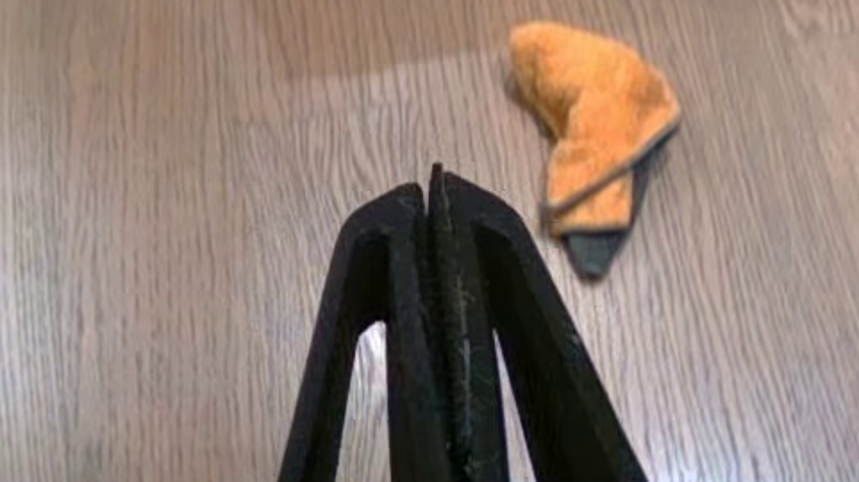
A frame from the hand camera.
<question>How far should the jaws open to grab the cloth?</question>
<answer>0.085 m</answer>
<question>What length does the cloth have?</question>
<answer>0.132 m</answer>
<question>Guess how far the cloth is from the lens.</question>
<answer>0.700 m</answer>
